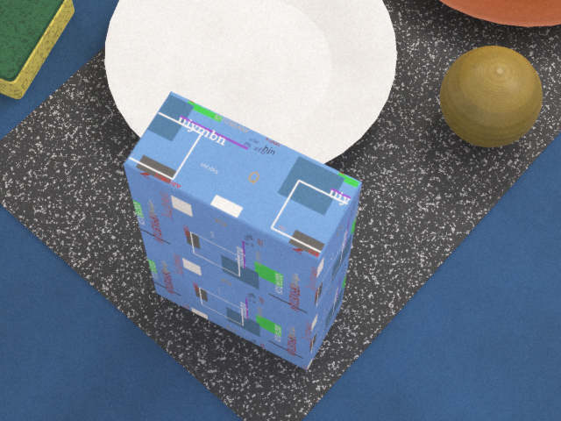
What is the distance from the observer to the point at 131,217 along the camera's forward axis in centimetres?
66.8

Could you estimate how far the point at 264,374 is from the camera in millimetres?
632

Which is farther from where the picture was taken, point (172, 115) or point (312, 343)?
point (312, 343)

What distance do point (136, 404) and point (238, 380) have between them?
0.055m

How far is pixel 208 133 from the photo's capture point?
0.507 meters

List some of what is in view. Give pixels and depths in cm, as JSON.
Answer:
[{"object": "plate", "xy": [258, 65], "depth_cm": 70.3}]

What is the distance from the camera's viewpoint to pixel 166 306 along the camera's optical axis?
647 millimetres

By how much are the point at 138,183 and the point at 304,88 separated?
0.681ft

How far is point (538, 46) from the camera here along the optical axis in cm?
71.5

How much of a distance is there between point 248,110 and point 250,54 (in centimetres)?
3.7

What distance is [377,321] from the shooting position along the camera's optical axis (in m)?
0.644

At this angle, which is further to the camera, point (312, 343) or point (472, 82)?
point (472, 82)

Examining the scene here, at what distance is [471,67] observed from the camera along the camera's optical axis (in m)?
0.648

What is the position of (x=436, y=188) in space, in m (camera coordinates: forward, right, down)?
(0.677, 0.089, -0.013)

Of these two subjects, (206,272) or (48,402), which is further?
(48,402)

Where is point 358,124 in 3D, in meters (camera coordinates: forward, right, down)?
(0.671, 0.044, -0.049)

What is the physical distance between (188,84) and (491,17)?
0.596 ft

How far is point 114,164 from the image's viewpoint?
0.681m
